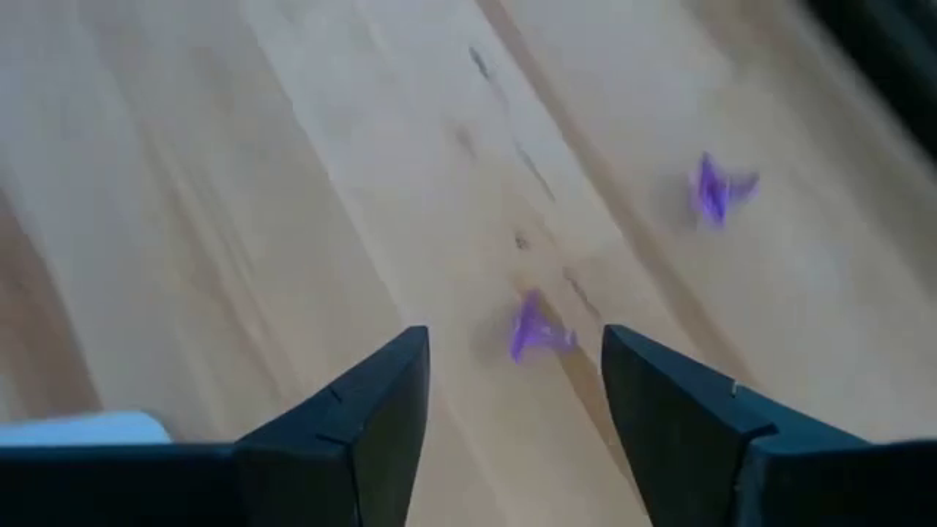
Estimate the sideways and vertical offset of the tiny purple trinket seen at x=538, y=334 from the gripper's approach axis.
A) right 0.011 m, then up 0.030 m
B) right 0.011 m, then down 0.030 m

B

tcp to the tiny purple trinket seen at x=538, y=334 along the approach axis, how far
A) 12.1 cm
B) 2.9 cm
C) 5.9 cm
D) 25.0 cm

C

